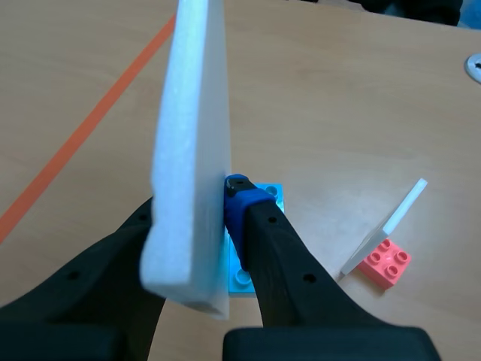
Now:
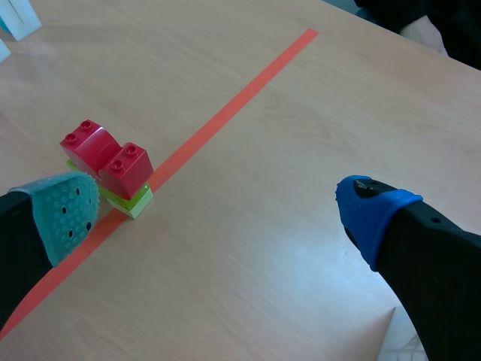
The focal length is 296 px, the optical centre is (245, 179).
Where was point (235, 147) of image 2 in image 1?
[110, 145]
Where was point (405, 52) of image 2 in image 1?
[275, 9]
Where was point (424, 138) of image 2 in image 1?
[305, 82]
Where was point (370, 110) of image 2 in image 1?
[247, 71]
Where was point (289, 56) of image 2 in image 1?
[158, 42]
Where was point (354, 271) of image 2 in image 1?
hidden
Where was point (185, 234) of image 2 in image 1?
[63, 250]
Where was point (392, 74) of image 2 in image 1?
[265, 32]
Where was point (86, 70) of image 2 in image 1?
out of view
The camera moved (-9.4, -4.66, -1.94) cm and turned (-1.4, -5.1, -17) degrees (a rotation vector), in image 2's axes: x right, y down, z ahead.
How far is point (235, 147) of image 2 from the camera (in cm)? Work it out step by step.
Same point in image 1: (110, 145)
Lens distortion: small
Corrected for the turn = (110, 145) rotated by (1.4, 5.1, 17) degrees = (156, 106)
Shift in x = 156 - 235 = -79 px
Pixels from centre = 156 - 245 = -89 px
Depth = (focal length * move right - pixels from centre * move ahead) / shift = (296 * (-9.4) - (-89) * (-1.94)) / (-79) = (-2782.4 - 172.66) / (-79) = -2955.06 / (-79) = 37.4 cm
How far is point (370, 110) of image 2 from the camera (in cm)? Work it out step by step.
Same point in image 1: (247, 71)
Lens distortion: small
Corrected for the turn = (247, 71) rotated by (1.4, 5.1, 17) degrees = (306, 71)
Shift in x = 306 - 370 = -64 px
Pixels from centre = 306 - 245 = 61 px
Depth = (focal length * move right - pixels from centre * move ahead) / shift = (296 * (-9.4) - 61 * (-1.94)) / (-64) = (-2782.4 - (-118.34)) / (-64) = -2664.06 / (-64) = 41.6 cm
